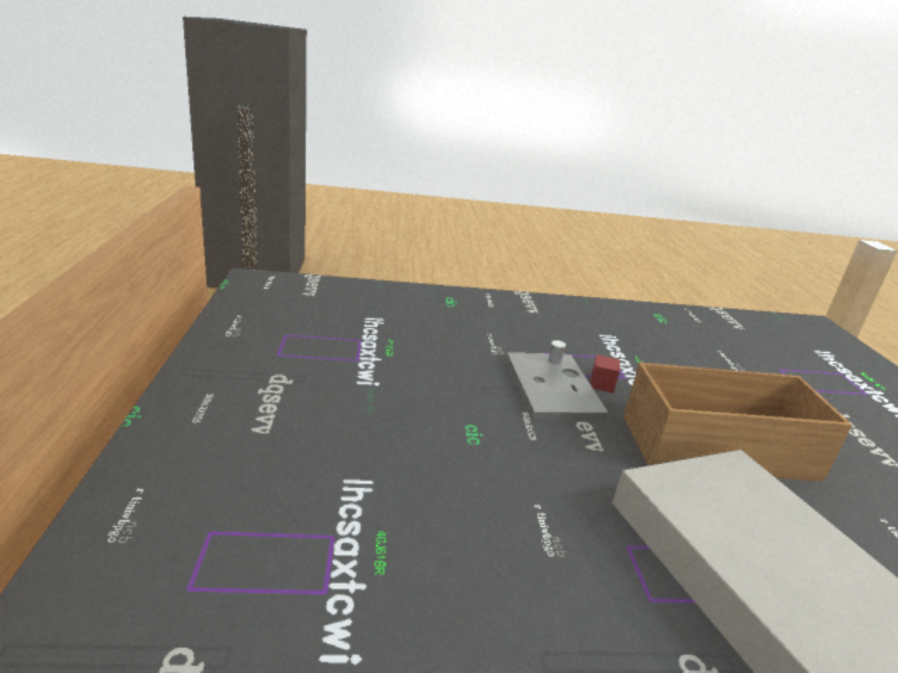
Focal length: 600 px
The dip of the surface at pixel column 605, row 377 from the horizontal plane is 90°.
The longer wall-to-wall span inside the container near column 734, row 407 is 16 centimeters.
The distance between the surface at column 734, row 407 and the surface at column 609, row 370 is 13 centimeters.
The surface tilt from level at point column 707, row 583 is 90°.
